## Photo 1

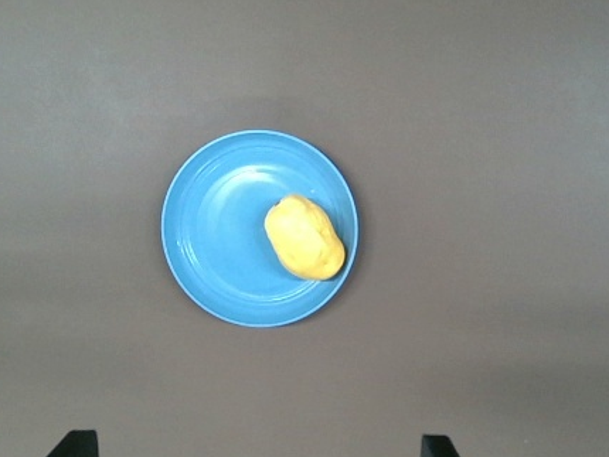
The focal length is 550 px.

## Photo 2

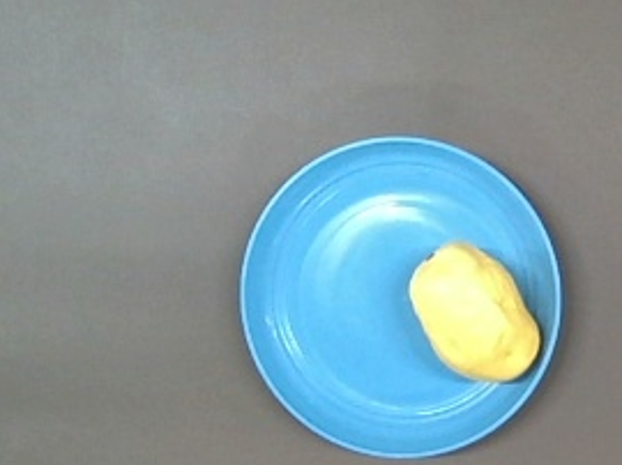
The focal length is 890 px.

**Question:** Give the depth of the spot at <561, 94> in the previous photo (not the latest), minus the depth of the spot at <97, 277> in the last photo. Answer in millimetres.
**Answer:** -91 millimeters

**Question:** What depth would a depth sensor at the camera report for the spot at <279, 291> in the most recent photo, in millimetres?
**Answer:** 577 millimeters

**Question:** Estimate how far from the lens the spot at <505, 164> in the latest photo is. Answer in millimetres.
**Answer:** 552 millimeters

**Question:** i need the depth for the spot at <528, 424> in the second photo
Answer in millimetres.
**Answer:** 548 millimeters

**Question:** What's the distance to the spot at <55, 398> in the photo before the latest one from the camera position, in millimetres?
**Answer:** 611 millimeters

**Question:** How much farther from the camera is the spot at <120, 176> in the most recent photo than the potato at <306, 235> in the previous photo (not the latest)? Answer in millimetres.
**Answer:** 99 millimeters

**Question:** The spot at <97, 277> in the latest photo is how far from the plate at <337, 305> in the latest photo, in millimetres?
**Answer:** 165 millimeters

